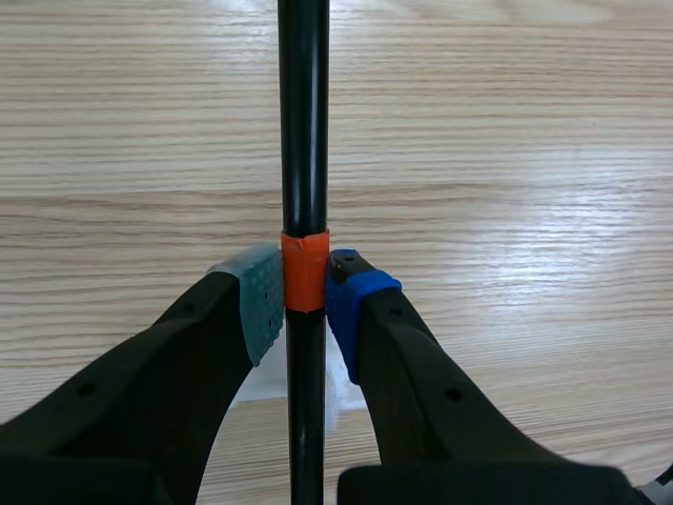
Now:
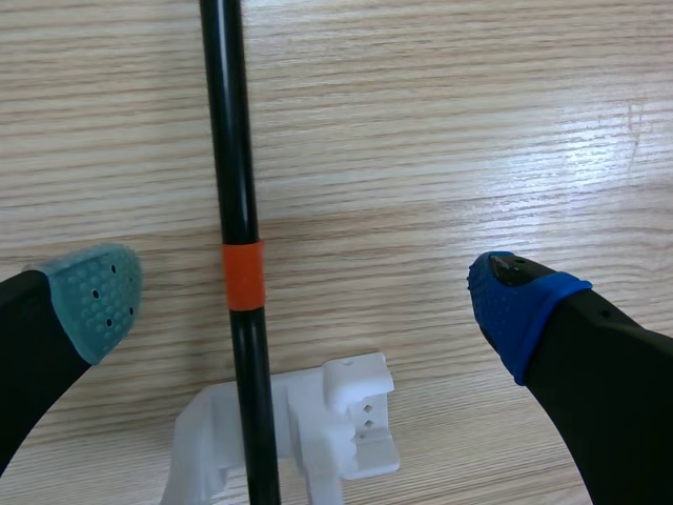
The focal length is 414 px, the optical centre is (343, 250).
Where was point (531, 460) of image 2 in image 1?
hidden
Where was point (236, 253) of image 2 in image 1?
moved
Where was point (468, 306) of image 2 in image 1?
[445, 274]
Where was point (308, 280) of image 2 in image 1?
hidden
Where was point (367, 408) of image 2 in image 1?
hidden
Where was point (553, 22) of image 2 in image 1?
[508, 55]
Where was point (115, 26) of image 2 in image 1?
[192, 38]
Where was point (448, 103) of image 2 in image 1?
[429, 108]
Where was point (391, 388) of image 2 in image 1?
hidden
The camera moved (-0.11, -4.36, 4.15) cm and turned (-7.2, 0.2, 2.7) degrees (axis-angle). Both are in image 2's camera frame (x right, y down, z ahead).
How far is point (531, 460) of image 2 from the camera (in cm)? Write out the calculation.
Same point in image 1: hidden, so can't triangulate
Estimated depth ≈ 22.6 cm
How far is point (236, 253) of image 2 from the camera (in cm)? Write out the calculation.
Same point in image 1: it moved, so can't triangulate
Estimated depth ≈ 12.1 cm
